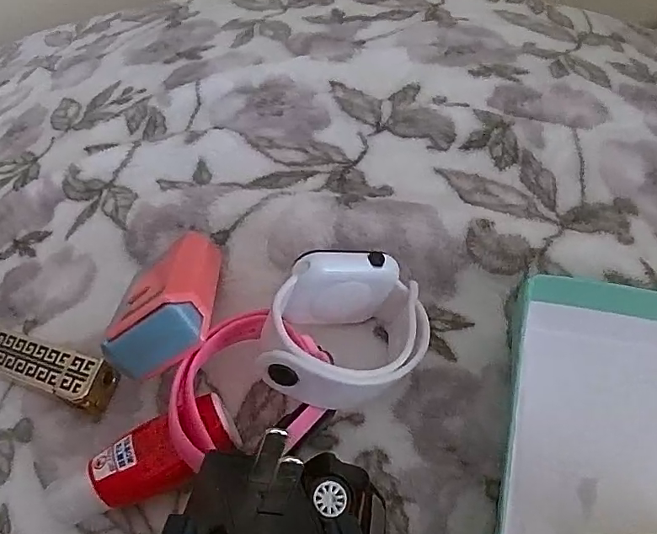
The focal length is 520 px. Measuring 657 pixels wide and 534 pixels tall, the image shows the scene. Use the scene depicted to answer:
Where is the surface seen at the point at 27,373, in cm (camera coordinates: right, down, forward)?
(-12.5, 4.0, 18.7)

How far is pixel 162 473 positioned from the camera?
0.153m

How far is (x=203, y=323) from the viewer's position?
0.163 m

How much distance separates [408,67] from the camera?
30.0cm

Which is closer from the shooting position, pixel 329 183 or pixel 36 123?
pixel 329 183

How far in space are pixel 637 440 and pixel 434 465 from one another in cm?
7.7

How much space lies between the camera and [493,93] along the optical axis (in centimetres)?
27.8

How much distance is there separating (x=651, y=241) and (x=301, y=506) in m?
0.199

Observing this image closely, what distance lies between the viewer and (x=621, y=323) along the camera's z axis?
171 millimetres

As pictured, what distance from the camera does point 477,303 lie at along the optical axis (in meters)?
0.198

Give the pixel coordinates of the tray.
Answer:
[525, 391]

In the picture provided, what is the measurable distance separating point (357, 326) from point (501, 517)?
0.093m

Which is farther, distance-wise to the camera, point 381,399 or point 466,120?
point 466,120

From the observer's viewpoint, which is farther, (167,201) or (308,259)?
(167,201)

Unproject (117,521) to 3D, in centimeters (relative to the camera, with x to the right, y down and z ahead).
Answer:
(-7.6, 9.0, 15.9)

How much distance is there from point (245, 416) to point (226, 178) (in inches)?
4.97

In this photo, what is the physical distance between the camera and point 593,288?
0.163 metres

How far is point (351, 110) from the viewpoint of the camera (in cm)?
27.5
